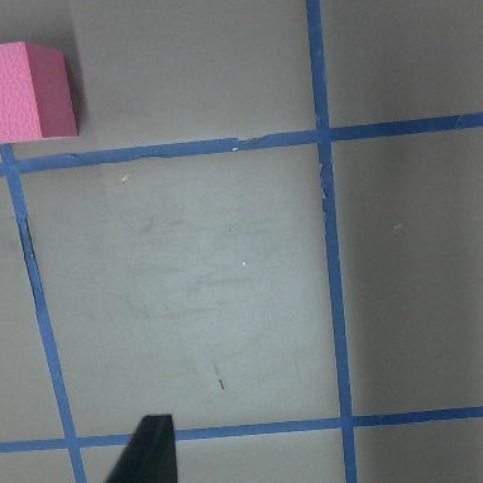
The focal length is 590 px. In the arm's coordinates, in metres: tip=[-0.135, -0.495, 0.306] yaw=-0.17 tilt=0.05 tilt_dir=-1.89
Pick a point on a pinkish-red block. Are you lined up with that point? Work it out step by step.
Pinkish-red block: at (5, 90)
Going straight down, the gripper lands at: (337, 227)
Error right in the picture ≈ -0.209 m
Error up in the picture ≈ 0.100 m
Picture right, in the arm's axes = (cos(yaw), sin(yaw)) = (cos(-0.17), sin(-0.17)) = (0.986, -0.169)
Picture up, in the arm's axes = (-sin(yaw), cos(yaw)) = (0.169, 0.986)
Move = error right × picture right + error up × picture up = -0.209 × (0.986, -0.169) + 0.100 × (0.169, 0.986) = (-0.189, 0.134) m
Target = tip + move = (-0.135, -0.495) + (-0.189, 0.134) = (-0.324, -0.361) m
Length of the move = √((-0.189)² + 0.134²) = 0.232 m
Lined up (within 0.02 m)? 0.232 ≥ 0.02, so no
